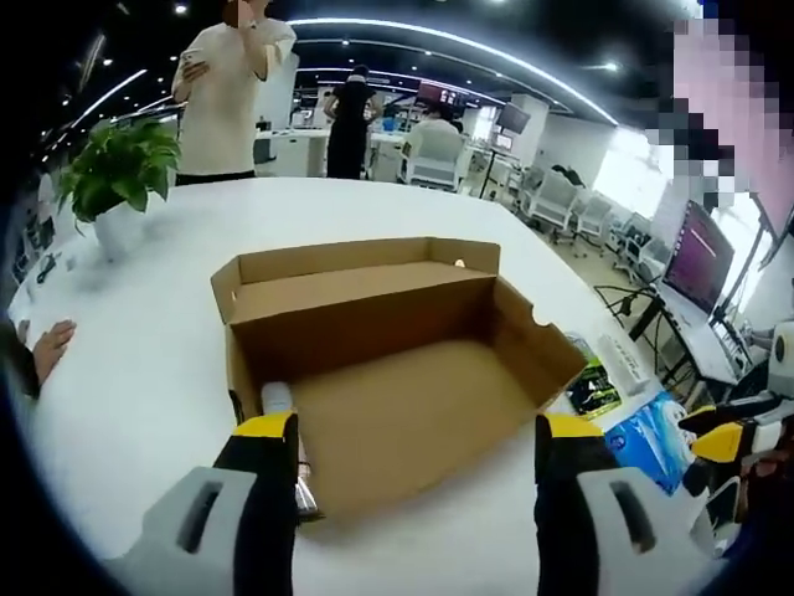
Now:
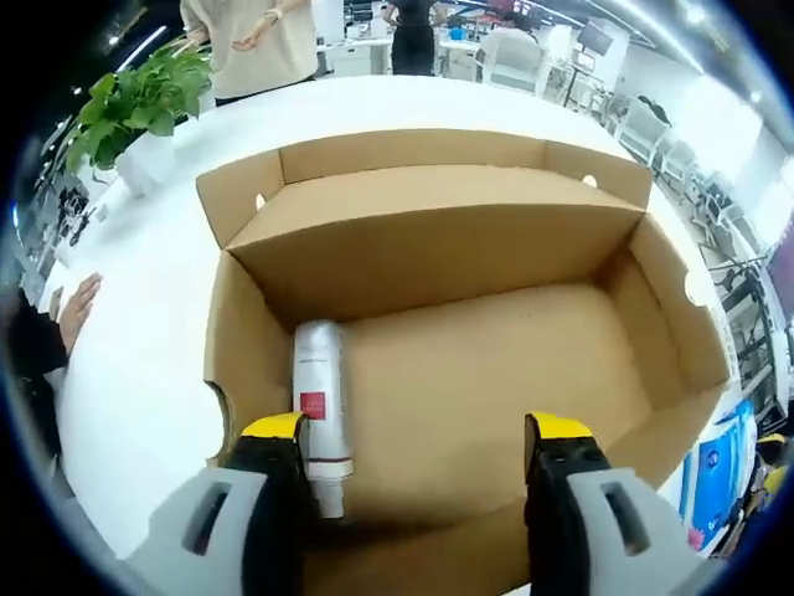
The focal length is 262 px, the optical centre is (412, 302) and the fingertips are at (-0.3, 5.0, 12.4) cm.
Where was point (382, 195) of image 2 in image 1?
[309, 294]
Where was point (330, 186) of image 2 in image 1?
[278, 286]
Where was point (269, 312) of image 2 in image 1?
[249, 372]
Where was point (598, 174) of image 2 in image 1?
[465, 257]
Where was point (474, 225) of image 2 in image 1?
[376, 309]
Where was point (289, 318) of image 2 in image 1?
[258, 379]
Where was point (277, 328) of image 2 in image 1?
[252, 385]
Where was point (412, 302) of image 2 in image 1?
[337, 365]
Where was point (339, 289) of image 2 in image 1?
[290, 357]
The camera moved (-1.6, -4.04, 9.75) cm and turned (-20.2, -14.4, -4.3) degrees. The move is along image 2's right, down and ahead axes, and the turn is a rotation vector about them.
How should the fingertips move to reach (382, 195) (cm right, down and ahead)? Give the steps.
Match in image 1: (309, 294)
Lens distortion: small
Without the rotation = (309, 294) rotated by (20.2, 14.4, 4.3) degrees = (379, 194)
Parallax in x = 379 - 382 = -3 px, too small to triangulate
Depth by eye ≈ 13.4 cm
Right of the camera ≈ -1.6 cm
Down from the camera ≈ -5.8 cm
Offset = (right, down, depth) - fingertips = (-1.6, -5.8, 13.4) - (-0.3, 5.0, 12.4) = (-1.3, -10.8, 1.0) cm
Would closing now pinch that exact spot? no
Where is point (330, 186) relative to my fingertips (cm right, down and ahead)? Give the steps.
Match in image 1: (278, 286)
Lens distortion: too large to triangulate
Depth by eye ≈ 16.8 cm
Right of the camera ≈ -5.9 cm
Down from the camera ≈ -8.2 cm
Offset = (right, down, depth) - fingertips = (-5.9, -8.2, 16.8) - (-0.3, 5.0, 12.4) = (-5.6, -13.2, 4.4) cm
Would closing now pinch that exact spot? no
